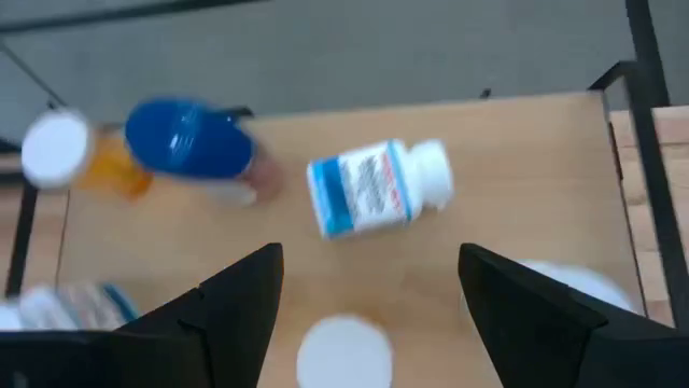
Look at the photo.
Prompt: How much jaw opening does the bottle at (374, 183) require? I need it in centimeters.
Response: roughly 4.9 centimeters

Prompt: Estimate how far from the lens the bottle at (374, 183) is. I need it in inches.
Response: roughly 8.1 inches

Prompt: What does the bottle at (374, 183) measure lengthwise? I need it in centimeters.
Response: roughly 8.4 centimeters

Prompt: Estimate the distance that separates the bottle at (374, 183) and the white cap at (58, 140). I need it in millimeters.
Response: roughly 198 millimeters

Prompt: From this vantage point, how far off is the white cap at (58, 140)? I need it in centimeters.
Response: roughly 21.6 centimeters

